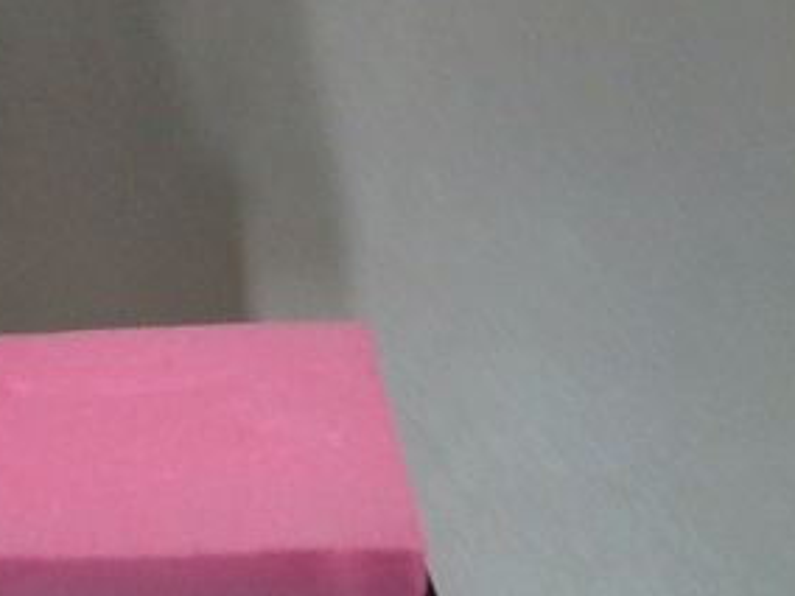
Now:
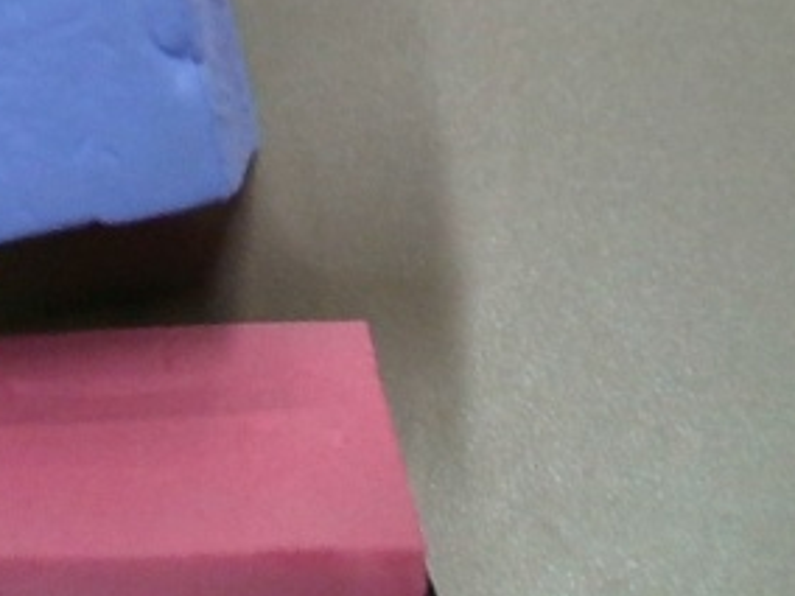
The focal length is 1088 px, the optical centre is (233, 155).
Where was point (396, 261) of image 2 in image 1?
[76, 24]
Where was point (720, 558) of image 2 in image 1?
[331, 247]
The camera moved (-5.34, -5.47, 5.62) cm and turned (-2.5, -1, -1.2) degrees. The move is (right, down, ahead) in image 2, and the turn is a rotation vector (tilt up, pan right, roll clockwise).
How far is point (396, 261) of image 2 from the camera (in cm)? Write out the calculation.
Match in image 1: (76, 24)
Lens distortion: small
With the camera's turn undone = (76, 24) rotated by (2.5, 1, 1.2) degrees = (98, -27)
Disparity in x = 98 - 396 = -298 px
Pixels from centre = 98 - 233 = -135 px
Depth = (focal length × move right - pixels from centre × move ahead) / disparity = (1088 × (-5.34) - (-135) × 5.62) / (-298) = (-5809.92 - (-758.7)) / (-298) = -5051.22 / (-298) = 17.0 cm
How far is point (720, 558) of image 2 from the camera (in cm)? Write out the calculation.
Match in image 1: (331, 247)
Lens distortion: small
With the camera's turn undone = (331, 247) rotated by (2.5, 1, 1.2) degrees = (348, 202)
Disparity in x = 348 - 720 = -372 px
Pixels from centre = 348 - 233 = 115 px
Depth = (focal length × move right - pixels from centre × move ahead) / disparity = (1088 × (-5.34) - 115 × 5.62) / (-372) = (-5809.92 - 646.3) / (-372) = -6456.22 / (-372) = 17.4 cm
